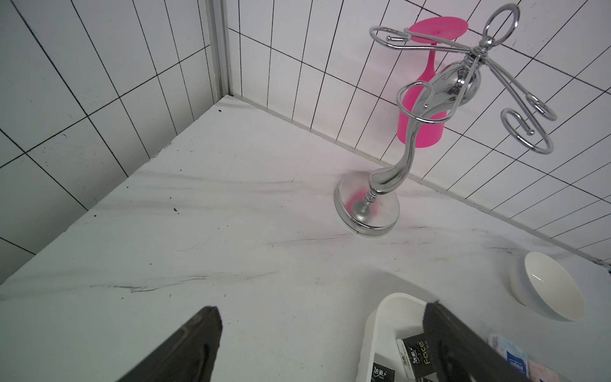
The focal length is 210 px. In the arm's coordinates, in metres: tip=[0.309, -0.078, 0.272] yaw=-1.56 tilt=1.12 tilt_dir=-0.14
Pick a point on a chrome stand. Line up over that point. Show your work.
Chrome stand: at (366, 199)
Spot straight below the gripper: (263, 344)
Offset right in the image ≈ 0.177 m
Offset up in the image ≈ 0.236 m
Image right, in the arm's axes = (cos(yaw), sin(yaw)) = (cos(-1.56), sin(-1.56)) = (0.011, -1.000)
Image up, in the arm's axes = (-sin(yaw), cos(yaw)) = (1.000, 0.011)
Move = offset right · image right + offset up · image up = 0.177 · (0.011, -1.000) + 0.236 · (1.000, 0.011) = (0.238, -0.174) m
Goal = tip + move = (0.309, -0.078) + (0.238, -0.174) = (0.547, -0.252) m
Distance to move = √(0.238² + (-0.174)²) = 0.295 m
Lined up before moving (within 0.02 m)? 0.295 ≥ 0.02, so no
